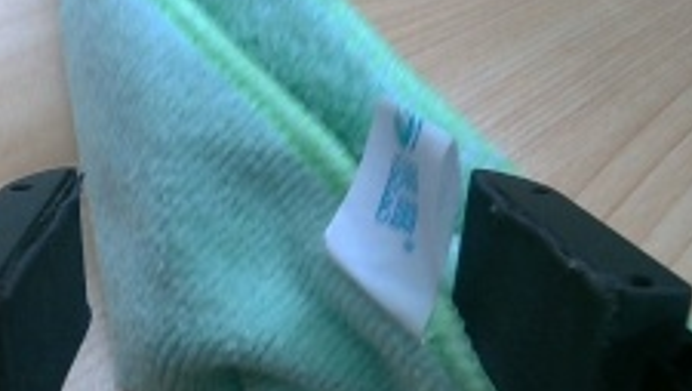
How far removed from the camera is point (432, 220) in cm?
9.7

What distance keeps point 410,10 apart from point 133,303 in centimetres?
15.1

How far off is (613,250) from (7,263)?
0.239 ft

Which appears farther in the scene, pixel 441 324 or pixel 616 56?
pixel 616 56

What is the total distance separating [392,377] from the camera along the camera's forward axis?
0.397 ft

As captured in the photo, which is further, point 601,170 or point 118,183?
point 601,170

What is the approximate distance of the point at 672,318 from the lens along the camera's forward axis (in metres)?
0.079

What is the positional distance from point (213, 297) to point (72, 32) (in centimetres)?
8.6

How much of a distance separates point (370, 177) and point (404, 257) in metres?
0.014

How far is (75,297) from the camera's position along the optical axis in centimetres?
9.4

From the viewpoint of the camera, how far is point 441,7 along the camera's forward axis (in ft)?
0.795

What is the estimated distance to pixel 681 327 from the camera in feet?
0.263

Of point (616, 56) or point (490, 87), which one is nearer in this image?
point (490, 87)

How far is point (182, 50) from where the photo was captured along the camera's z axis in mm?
143

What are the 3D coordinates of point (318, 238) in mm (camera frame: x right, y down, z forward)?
(-6, 8, 129)

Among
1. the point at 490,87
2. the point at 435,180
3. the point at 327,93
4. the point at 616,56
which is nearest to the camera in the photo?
the point at 435,180

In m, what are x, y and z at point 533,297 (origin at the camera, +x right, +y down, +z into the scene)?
(0.024, 0.013, 0.091)

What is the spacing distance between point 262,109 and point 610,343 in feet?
0.258

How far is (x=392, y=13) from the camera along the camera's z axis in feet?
0.770

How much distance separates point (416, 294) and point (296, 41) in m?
0.088

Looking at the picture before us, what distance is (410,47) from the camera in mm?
227

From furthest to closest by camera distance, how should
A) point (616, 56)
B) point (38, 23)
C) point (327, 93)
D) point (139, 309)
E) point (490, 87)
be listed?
point (616, 56), point (490, 87), point (38, 23), point (327, 93), point (139, 309)

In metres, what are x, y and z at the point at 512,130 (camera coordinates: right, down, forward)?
(0.049, -0.019, 0.215)
